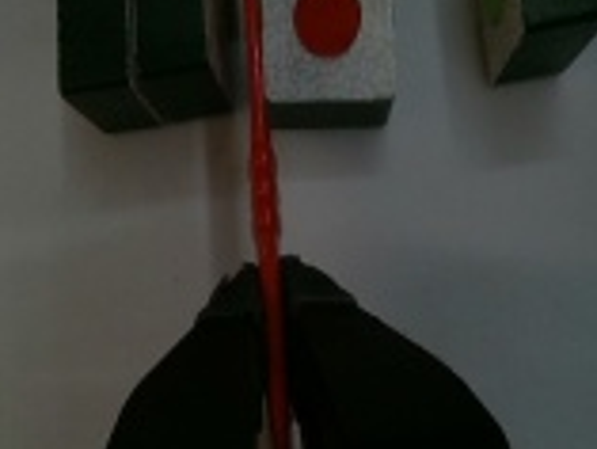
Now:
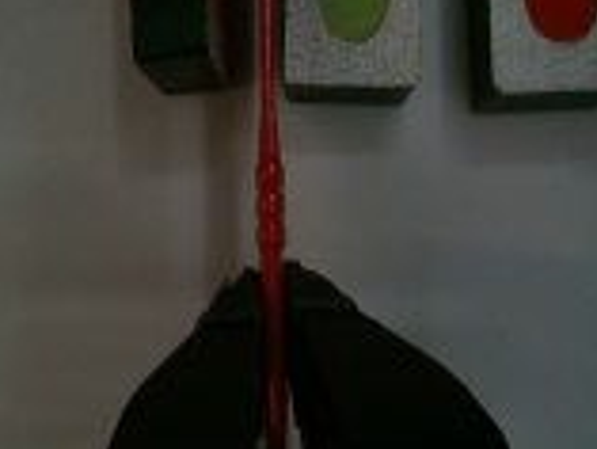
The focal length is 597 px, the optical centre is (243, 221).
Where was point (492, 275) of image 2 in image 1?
[427, 264]
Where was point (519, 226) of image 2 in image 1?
[451, 214]
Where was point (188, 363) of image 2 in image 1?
on the gripper
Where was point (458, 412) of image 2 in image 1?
on the gripper
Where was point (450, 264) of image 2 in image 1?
[385, 255]
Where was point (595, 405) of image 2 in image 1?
[535, 387]
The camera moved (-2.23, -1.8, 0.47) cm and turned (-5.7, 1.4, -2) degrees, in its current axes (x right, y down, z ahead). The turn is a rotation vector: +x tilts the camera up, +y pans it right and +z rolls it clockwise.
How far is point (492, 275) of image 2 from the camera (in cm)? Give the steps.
Same point in image 1: (427, 264)
Lens distortion: small, but non-square pixels can throw off triangulation
Depth by eye ≈ 17.1 cm
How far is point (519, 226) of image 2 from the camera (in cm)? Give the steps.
Same point in image 1: (451, 214)
Lens distortion: small
Without the rotation = (451, 214) rotated by (5.7, -1.4, 2) degrees = (437, 162)
Parallax in x = 437 − 519 = -82 px
Pixels from centre = 437 − 243 = 194 px
Depth = (focal length × move right − pixels from centre × move ahead) / parallax = (597 × (-2.23) − 194 × 0.47) / (-82) = (-1331.31 − 91.18) / (-82) = -1422.49 / (-82) = 17.3 cm
